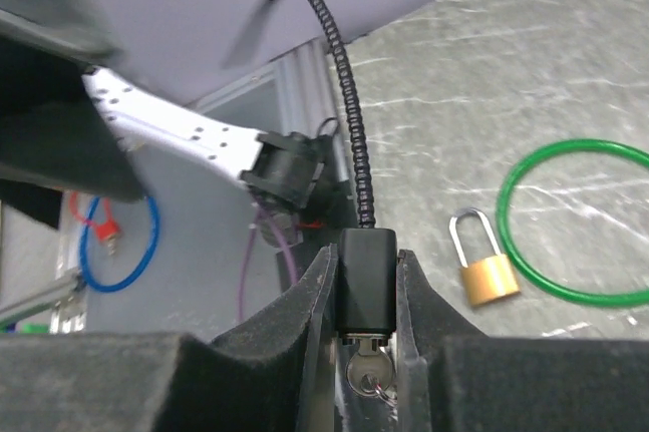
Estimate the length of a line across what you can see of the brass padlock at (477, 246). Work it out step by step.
True size ≈ 11.7 cm
Opposite edges: (465, 208), (495, 299)
Size in pixels = √((495 − 465)² + (299 − 208)²) = 96 px
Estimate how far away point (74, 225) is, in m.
0.79
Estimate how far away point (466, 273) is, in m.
0.49
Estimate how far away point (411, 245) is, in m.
0.55
